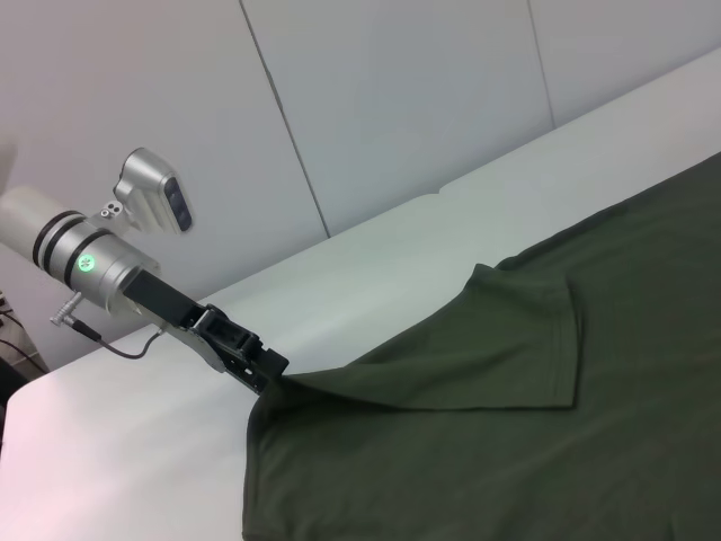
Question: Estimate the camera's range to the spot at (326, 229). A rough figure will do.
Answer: 953 mm.

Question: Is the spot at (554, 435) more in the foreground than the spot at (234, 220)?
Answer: Yes.

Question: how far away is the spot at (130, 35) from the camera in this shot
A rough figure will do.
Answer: 777 mm.

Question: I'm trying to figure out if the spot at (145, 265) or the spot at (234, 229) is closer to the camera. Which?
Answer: The spot at (145, 265).

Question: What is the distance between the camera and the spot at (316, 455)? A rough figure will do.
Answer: 507 mm.

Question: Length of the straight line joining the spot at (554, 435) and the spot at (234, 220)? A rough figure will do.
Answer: 572 mm.

